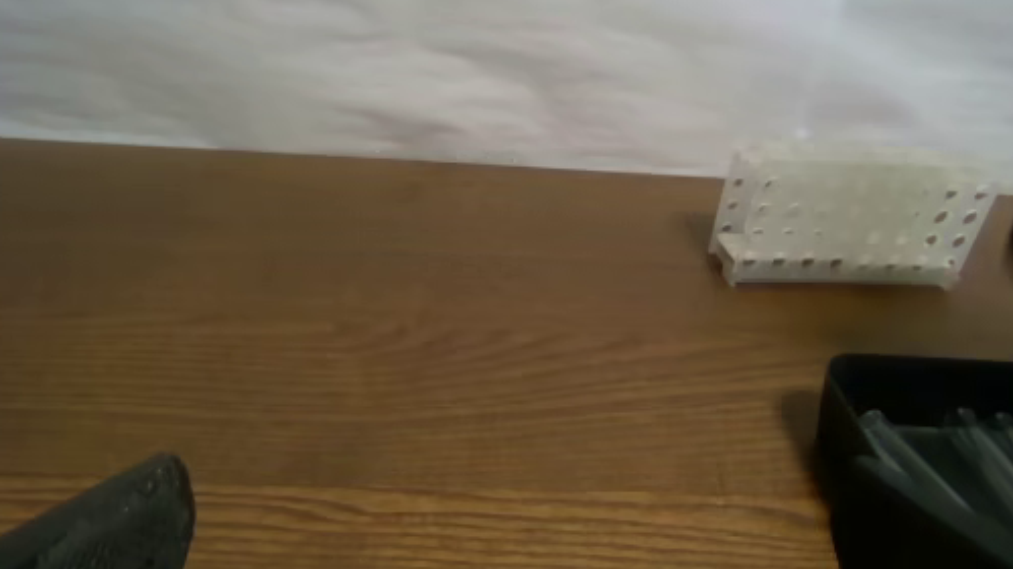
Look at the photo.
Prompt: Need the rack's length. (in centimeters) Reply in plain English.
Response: The length of the rack is about 18.4 centimeters.

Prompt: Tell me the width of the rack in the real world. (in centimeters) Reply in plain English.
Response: The width across the rack works out to 9.7 centimeters.

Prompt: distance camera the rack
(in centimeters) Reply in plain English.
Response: The estimated depth of the rack from the camera is 45.8 centimeters.

